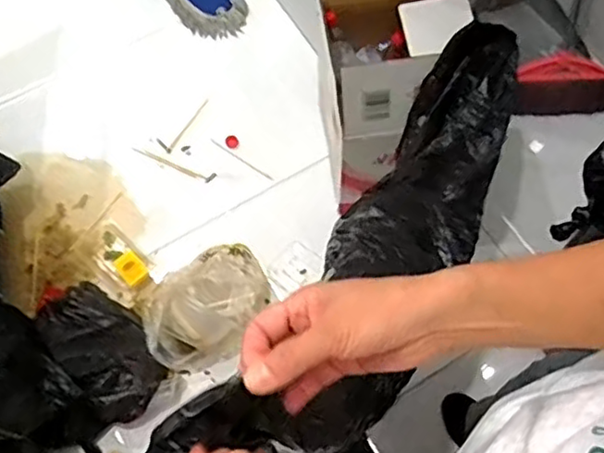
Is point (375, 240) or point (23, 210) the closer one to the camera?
point (375, 240)

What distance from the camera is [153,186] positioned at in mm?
1718

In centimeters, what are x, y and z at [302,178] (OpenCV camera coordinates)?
(0.0, -12.7, 172.3)

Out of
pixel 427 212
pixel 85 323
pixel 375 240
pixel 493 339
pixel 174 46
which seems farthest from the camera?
pixel 174 46

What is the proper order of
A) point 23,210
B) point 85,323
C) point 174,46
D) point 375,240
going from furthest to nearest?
point 174,46 → point 23,210 → point 85,323 → point 375,240

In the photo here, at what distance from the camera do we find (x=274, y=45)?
1.835m

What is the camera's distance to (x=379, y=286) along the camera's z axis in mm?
392

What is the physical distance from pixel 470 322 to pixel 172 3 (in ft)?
5.739

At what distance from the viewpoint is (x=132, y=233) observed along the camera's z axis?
170.1 cm

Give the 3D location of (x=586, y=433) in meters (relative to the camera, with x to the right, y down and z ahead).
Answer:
(0.163, 0.118, 0.364)

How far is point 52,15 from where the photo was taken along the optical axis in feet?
6.478

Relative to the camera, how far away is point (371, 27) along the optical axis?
1.514m

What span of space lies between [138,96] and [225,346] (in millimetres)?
802

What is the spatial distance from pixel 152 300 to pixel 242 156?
1.521ft

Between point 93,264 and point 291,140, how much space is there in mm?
599

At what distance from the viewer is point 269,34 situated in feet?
6.115

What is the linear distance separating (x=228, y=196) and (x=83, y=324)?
50.0cm

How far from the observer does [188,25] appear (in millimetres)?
1892

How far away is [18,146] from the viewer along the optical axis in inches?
69.88

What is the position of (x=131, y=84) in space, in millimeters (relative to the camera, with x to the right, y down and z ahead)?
(-485, -405, 1861)

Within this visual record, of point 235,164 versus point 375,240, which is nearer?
point 375,240

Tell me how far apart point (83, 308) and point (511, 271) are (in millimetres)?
1249

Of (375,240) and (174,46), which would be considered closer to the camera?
(375,240)
